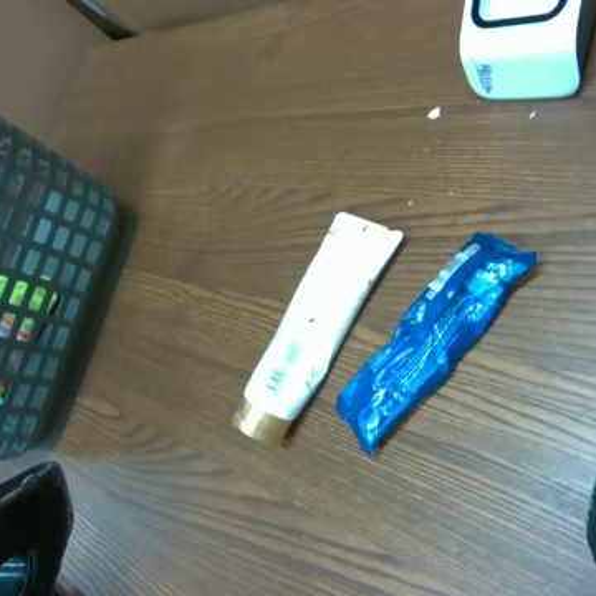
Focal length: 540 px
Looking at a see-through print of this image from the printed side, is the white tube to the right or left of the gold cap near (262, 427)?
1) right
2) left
1
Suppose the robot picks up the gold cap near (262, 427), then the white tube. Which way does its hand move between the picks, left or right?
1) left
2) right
2
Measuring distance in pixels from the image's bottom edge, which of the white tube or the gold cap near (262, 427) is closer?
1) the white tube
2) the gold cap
2
